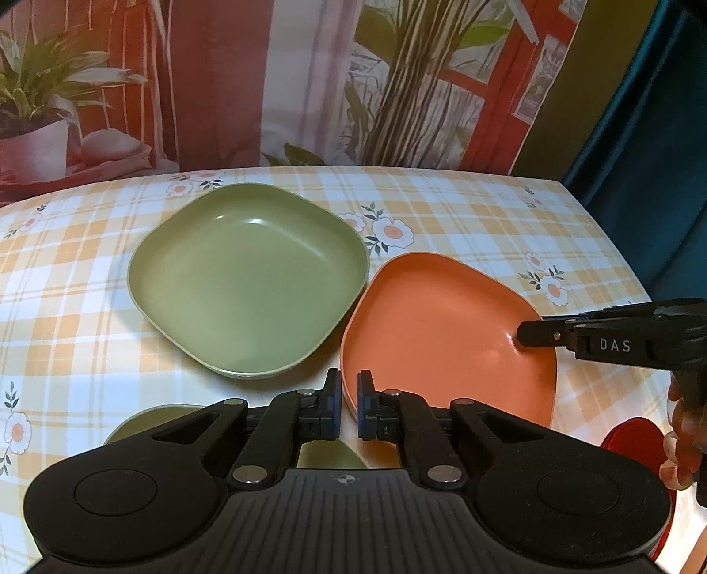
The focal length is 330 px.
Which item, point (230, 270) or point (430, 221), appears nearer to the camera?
point (230, 270)

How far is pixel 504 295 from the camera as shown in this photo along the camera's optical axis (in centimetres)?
22.7

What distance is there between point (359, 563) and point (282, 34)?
0.405 metres

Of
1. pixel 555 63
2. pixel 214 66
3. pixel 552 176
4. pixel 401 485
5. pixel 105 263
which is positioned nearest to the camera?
pixel 401 485

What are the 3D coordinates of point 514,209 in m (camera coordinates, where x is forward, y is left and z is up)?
(0.369, -0.212, 0.111)

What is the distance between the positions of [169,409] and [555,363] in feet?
0.787

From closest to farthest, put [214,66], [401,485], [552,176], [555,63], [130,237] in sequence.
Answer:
1. [401,485]
2. [130,237]
3. [214,66]
4. [555,63]
5. [552,176]

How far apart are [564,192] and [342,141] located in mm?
380

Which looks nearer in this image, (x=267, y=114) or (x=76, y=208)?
(x=76, y=208)

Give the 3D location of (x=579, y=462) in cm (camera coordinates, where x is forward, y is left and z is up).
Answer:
(5.3, -5.1, -3.7)

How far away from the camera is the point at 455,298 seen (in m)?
0.235

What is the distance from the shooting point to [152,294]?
193 millimetres

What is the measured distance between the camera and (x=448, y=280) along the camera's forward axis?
0.235 metres

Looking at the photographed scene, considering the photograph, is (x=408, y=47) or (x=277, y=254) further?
(x=408, y=47)

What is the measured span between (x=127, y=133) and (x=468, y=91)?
44.6 cm

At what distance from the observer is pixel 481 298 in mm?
234

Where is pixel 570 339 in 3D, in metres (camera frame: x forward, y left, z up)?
(0.165, -0.135, -0.025)

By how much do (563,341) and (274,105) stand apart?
15.09 inches

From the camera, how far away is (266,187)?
0.821ft

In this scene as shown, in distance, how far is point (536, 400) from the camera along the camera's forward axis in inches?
7.41

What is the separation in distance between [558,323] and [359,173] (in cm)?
26.1

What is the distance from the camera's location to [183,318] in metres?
0.201

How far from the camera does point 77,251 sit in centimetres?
21.7
